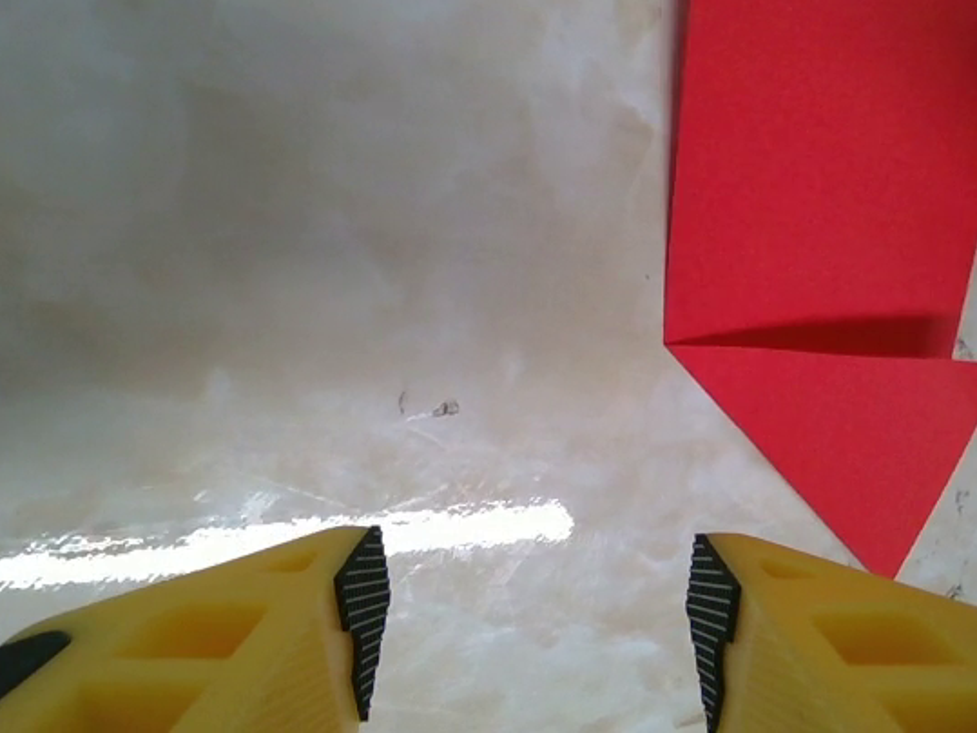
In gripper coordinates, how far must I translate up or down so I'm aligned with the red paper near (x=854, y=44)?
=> 0.053 meters up.
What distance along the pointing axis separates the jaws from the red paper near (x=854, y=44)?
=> 0.112 meters.
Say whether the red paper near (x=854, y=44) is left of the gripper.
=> No.
